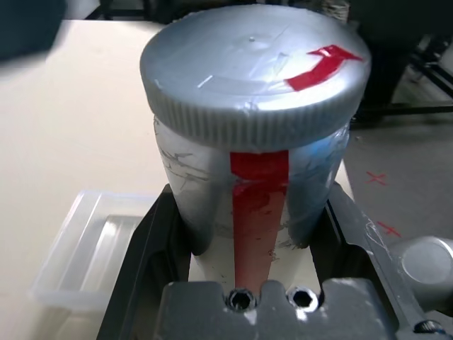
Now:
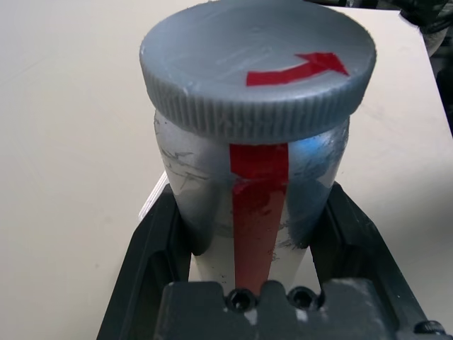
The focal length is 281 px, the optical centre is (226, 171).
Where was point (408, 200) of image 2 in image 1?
hidden
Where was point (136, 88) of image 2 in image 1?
[26, 124]
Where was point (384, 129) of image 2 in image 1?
hidden
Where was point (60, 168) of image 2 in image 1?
out of view
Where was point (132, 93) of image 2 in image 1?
[21, 130]
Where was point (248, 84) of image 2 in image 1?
moved
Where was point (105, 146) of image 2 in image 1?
out of view
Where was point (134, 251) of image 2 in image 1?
on the gripper
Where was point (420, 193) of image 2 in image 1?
hidden
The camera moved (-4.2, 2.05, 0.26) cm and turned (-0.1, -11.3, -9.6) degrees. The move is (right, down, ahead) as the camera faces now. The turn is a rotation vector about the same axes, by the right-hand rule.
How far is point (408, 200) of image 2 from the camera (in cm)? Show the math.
Same point in image 1: hidden, so can't triangulate
Estimated depth ~ 27.4 cm
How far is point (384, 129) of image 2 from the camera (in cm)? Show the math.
Same point in image 1: hidden, so can't triangulate
Estimated depth ~ 34.8 cm
